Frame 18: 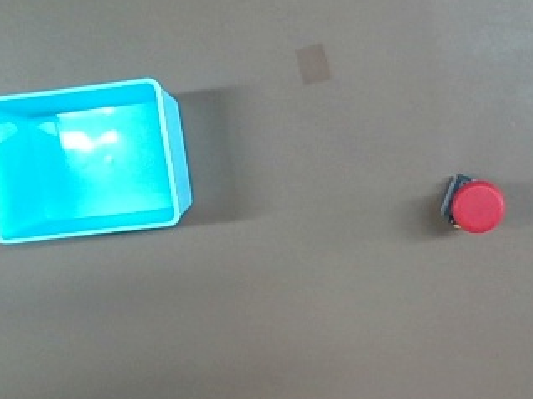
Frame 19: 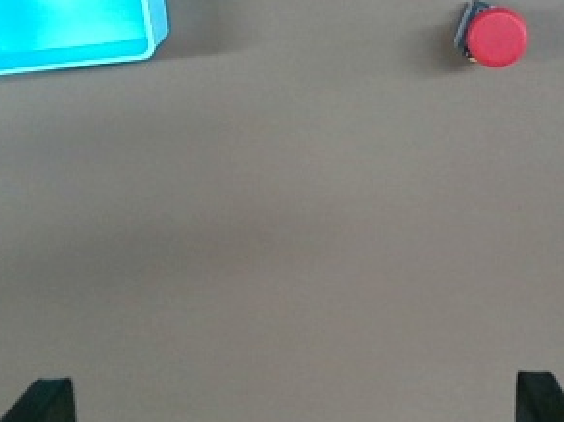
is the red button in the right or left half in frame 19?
right

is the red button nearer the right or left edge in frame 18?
right

